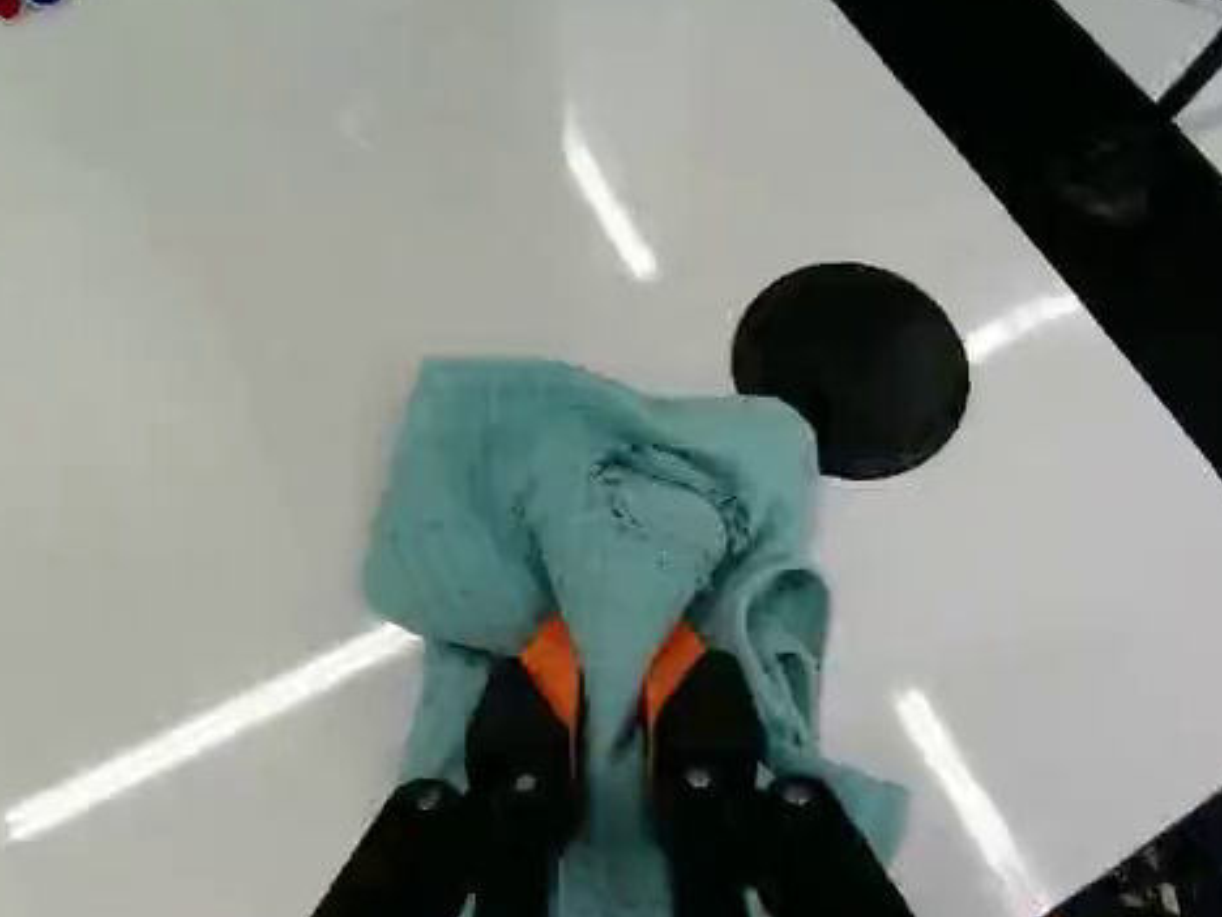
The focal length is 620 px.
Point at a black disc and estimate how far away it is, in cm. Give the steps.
Pixel: (855, 369)
Opposite edges: (775, 283), (939, 447)
Span in pixels = sqrt((939 - 775)^2 + (447 - 283)^2) = 232 px
Actual span ≈ 8.9 cm
Depth = focal length * actual span / span in pixels = 620 * 8.9 / 232 = 23.8 cm
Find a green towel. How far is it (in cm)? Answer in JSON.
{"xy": [458, 484], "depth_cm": 19.9}
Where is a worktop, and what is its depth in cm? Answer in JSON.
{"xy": [144, 401], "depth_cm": 23.0}
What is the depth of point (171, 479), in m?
0.223
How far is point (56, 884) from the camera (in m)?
0.189
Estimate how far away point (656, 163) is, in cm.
25.9
